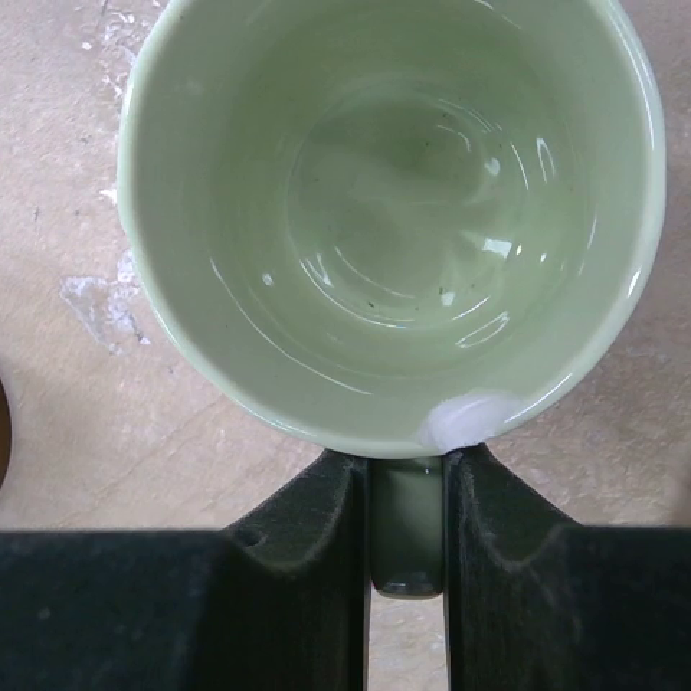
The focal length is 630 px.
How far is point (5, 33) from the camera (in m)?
0.212
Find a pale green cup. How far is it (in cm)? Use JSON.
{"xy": [392, 154], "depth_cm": 17.5}
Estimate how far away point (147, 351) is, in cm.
22.5
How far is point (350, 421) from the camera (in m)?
0.115
